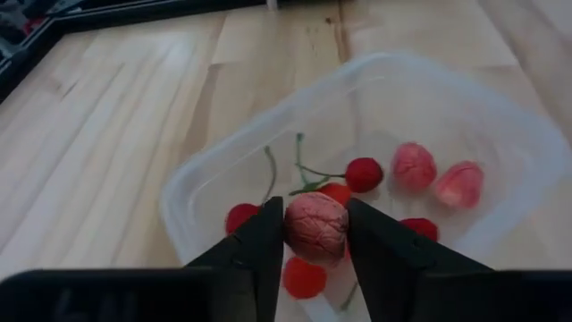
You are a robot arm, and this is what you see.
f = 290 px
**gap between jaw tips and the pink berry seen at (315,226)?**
Approximately 1.5 cm.

